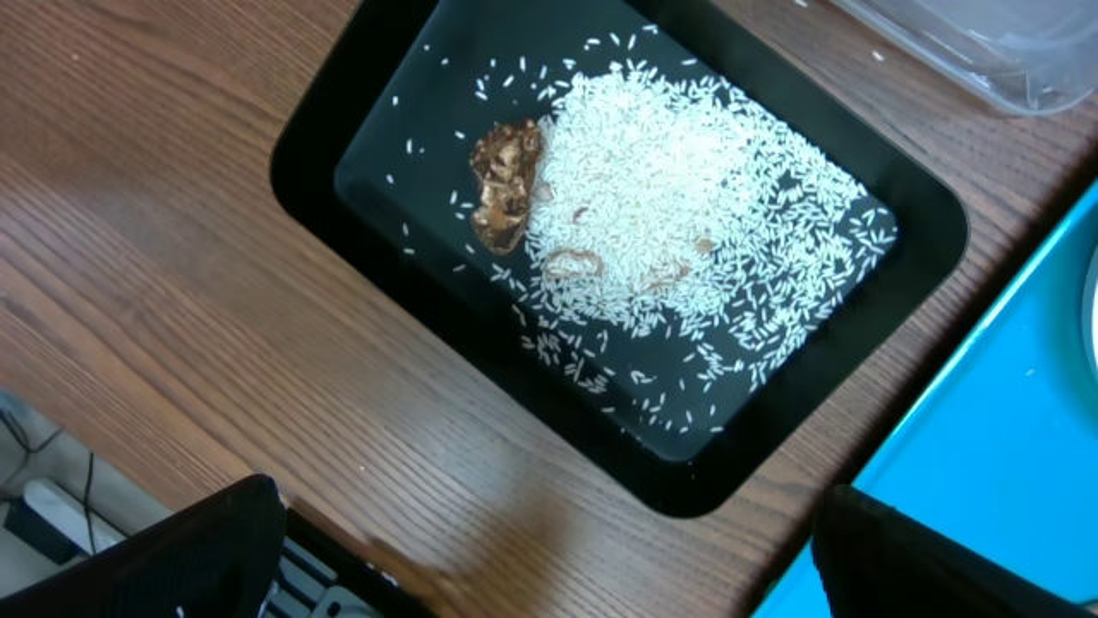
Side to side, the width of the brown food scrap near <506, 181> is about 2.6 centimetres.
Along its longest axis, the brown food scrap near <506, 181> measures 5.9 centimetres.
